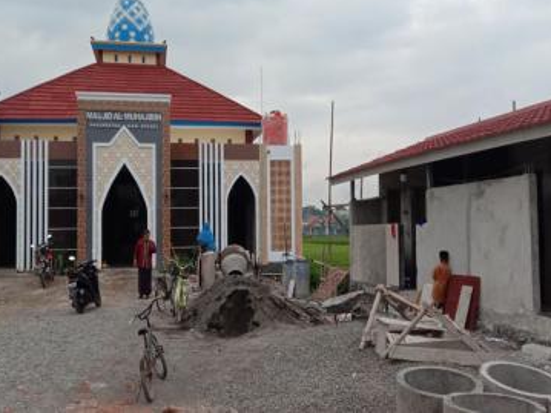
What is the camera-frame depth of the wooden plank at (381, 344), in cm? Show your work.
Edge pixels: (383, 327), (380, 357)
True size across the line of sight ≈ 37.2 cm
Apparent size = √((383 − 380)² + (357 − 327)²) = 30 px
Focal length ≈ 600 px
Depth = focal length × true size / apparent size = 600 × 37.2 / 30 = 744.0 cm
